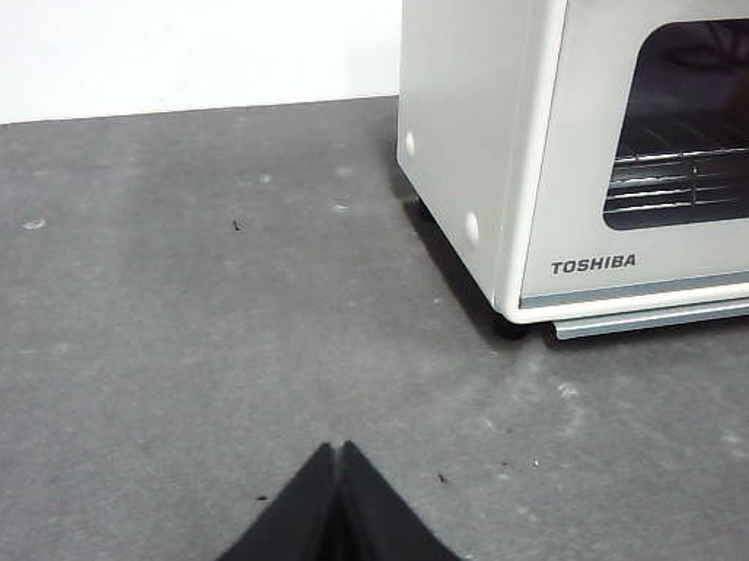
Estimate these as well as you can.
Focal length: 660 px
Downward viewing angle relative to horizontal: 31 deg
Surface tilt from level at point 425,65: 89 deg
